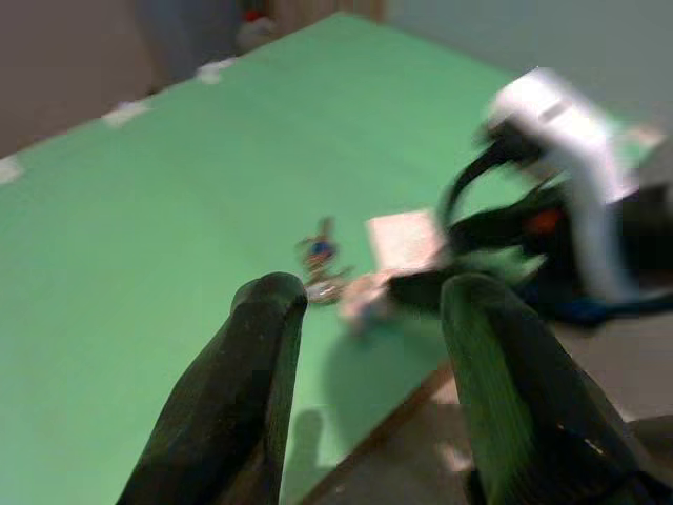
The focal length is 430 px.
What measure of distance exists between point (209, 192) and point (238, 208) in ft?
0.126

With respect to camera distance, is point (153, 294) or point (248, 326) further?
point (153, 294)

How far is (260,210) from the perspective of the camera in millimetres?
365

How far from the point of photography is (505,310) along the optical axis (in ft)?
0.253

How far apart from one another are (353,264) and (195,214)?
0.148 meters

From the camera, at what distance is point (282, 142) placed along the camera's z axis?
429 millimetres

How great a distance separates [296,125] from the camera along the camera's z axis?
447 millimetres

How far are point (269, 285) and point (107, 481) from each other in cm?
22.4

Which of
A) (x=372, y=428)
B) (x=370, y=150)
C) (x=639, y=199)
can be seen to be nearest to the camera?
(x=639, y=199)

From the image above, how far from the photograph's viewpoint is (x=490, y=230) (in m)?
0.225

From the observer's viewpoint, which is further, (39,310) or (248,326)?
(39,310)

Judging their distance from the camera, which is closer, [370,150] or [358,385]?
[358,385]

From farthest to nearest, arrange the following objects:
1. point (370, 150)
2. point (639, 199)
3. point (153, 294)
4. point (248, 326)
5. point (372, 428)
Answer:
point (370, 150) → point (153, 294) → point (372, 428) → point (639, 199) → point (248, 326)

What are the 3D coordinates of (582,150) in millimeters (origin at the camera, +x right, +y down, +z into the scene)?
(92, -39, 164)

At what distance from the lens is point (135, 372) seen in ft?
0.912

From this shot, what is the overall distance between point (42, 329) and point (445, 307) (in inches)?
12.38

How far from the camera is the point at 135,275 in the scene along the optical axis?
1.083ft

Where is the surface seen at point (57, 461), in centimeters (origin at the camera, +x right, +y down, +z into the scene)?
(-16.3, 11.9, 24.6)

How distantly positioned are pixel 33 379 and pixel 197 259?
0.430ft

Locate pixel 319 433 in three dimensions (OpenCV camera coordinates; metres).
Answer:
(-0.013, 0.106, 0.251)

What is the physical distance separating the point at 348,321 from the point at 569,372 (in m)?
0.231

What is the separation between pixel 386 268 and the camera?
0.319 metres

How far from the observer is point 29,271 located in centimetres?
34.0
